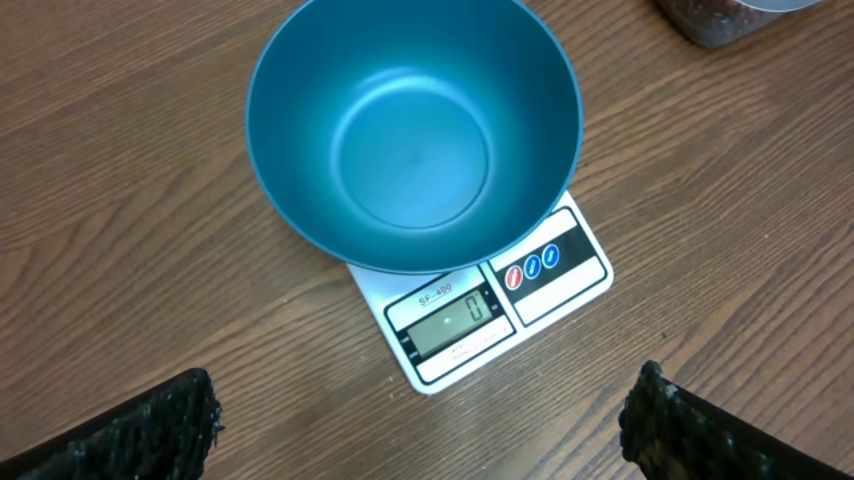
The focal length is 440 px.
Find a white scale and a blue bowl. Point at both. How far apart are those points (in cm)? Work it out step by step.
White scale: pixel (458, 315), depth ≈ 27.6 cm
Blue bowl: pixel (416, 119), depth ≈ 29.0 cm
Gap across the image ≈ 13.1 cm
Depth gap = 29.0 − 27.6 = 1.4 cm
Distance = √(gap across the image² + depth gap²) = √(13.1² + 1.4²) = 13.2 cm
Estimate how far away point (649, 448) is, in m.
0.089
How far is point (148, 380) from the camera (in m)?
0.277
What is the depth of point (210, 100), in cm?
32.5
